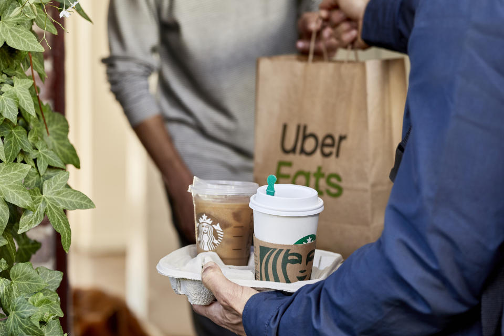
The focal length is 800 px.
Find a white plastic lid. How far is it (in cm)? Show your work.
Pixel: (287, 201)
Edges: (250, 200), (323, 201)
Size in the image = √((323 − 250)² + (201 − 200)²) = 73 px
Physical size ≈ 9.0 cm
Depth = focal length × physical size ÷ size in the image = 800 × 9.0 ÷ 73 = 98.6 cm
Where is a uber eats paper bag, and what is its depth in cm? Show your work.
Pixel: (333, 138)
Edges: (304, 58), (361, 245)
Size in the image = √((361 − 304)² + (245 − 58)²) = 195 px
Physical size ≈ 30.8 cm
Depth = focal length × physical size ÷ size in the image = 800 × 30.8 ÷ 195 = 126.4 cm
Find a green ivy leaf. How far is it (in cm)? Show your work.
Pixel: (54, 206)
Edges: (23, 232), (70, 188)
Size in the image = √((70 − 23)² + (232 − 188)²) = 64 px
Physical size ≈ 8.0 cm
Depth = focal length × physical size ÷ size in the image = 800 × 8.0 ÷ 64 = 100.0 cm
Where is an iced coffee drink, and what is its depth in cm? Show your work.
Pixel: (223, 219)
Edges: (215, 181), (234, 264)
Size in the image = √((234 − 215)² + (264 − 181)²) = 85 px
Physical size ≈ 11.3 cm
Depth = focal length × physical size ÷ size in the image = 800 × 11.3 ÷ 85 = 106.4 cm
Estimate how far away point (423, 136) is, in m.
0.841
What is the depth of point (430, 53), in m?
0.846
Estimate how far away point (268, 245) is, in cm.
99.4
